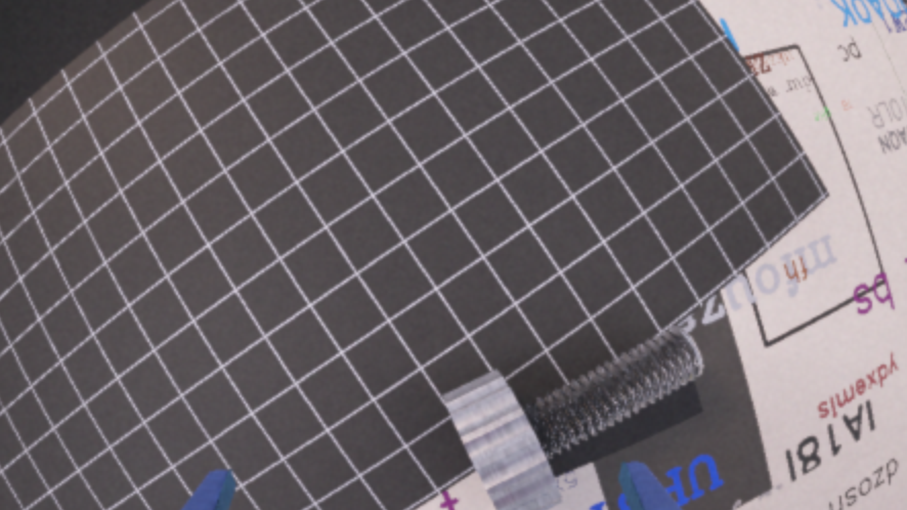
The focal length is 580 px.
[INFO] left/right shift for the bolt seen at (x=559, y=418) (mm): right: 41
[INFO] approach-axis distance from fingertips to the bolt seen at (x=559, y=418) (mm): 41
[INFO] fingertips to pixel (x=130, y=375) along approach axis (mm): 73
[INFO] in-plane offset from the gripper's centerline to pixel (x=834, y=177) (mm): right: 181 / up: 52
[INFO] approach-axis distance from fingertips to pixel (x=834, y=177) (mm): 110
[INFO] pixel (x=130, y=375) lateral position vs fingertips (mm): left: 113
